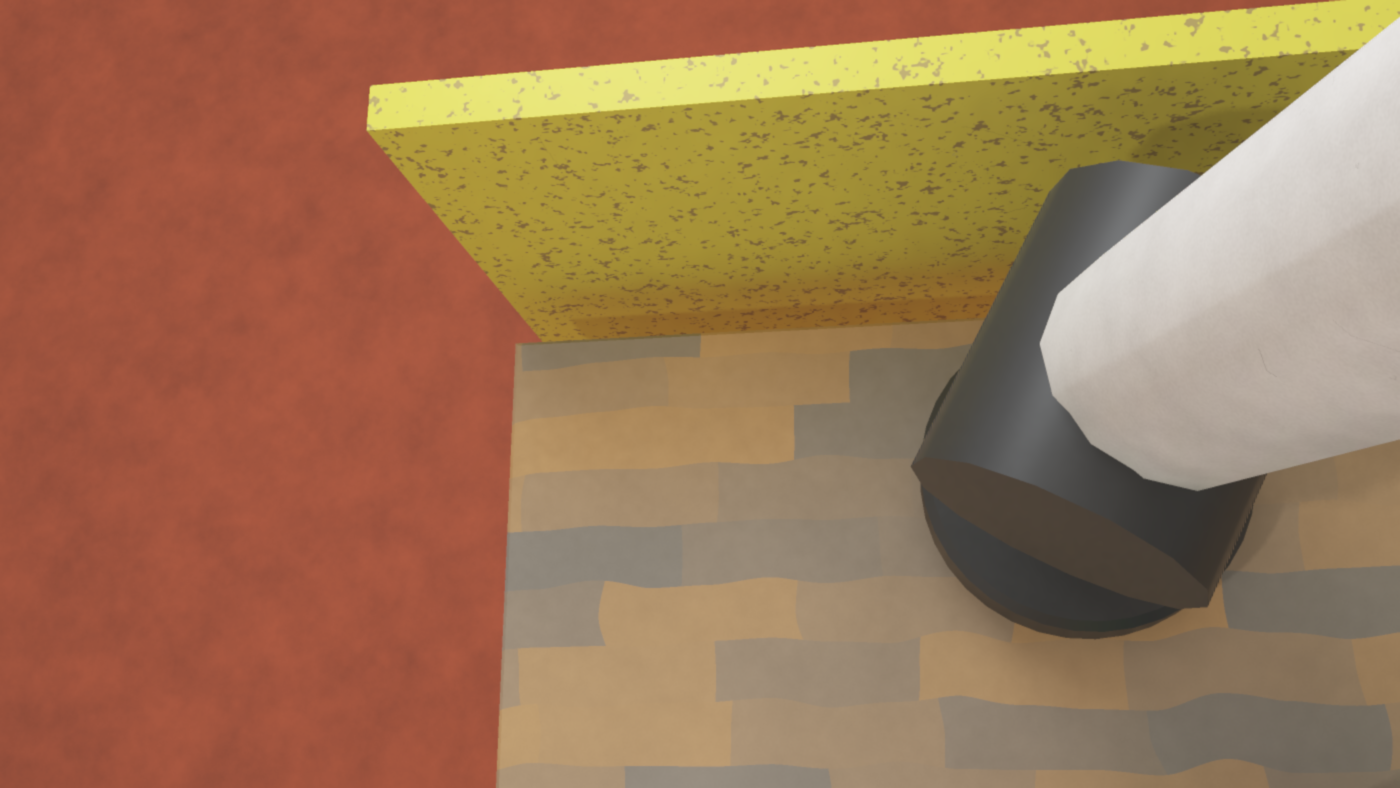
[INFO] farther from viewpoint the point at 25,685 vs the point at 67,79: point at 67,79
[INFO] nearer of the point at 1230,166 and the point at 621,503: point at 1230,166
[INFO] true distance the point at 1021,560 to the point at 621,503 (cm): 19.2
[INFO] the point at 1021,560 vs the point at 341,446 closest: point at 1021,560
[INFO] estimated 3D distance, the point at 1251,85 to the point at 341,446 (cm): 116.9
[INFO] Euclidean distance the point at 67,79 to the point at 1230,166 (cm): 170.4
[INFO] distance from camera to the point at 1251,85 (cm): 48.5
